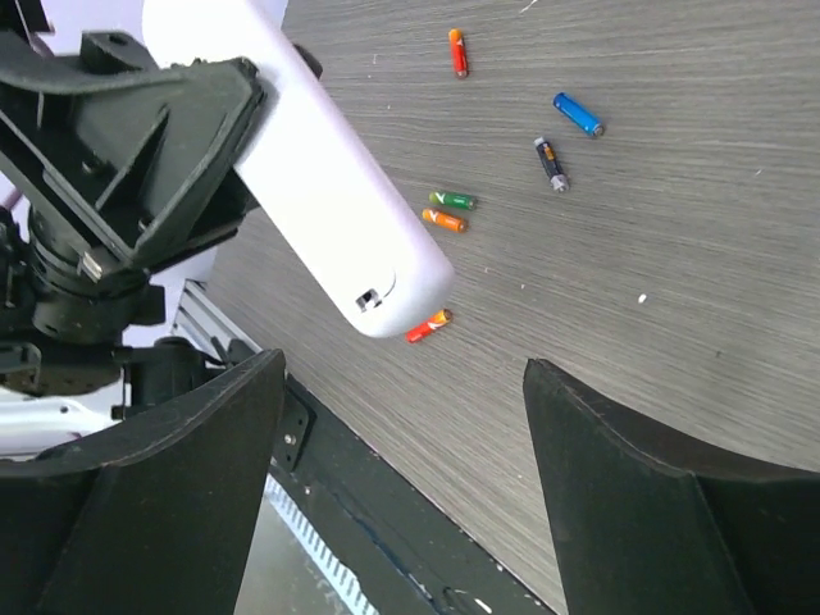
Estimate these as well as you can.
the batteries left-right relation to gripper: right
